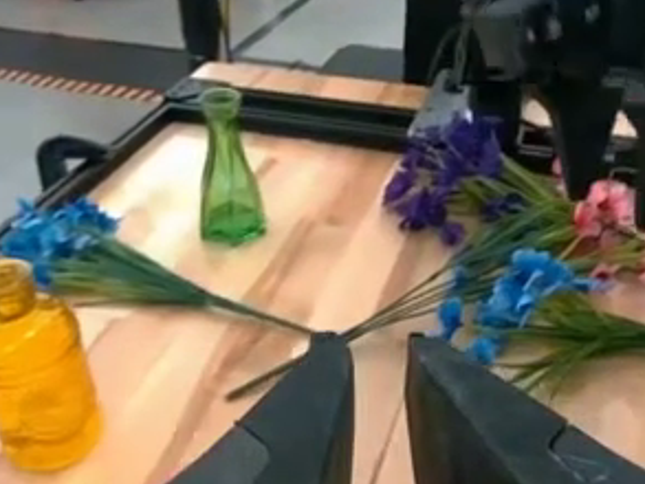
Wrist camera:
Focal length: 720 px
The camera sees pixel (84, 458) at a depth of 44.2 centimeters.
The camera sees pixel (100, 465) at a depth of 43.7 centimeters.
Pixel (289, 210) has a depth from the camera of 67.4 centimeters.
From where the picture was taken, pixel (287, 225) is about 65.3 centimeters away.
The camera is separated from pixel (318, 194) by 69.6 centimeters.
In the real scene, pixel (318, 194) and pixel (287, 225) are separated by 6.0 centimeters, point to point.
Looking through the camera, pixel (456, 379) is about 8.8 centimeters away.
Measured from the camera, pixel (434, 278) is 58.3 centimeters away.
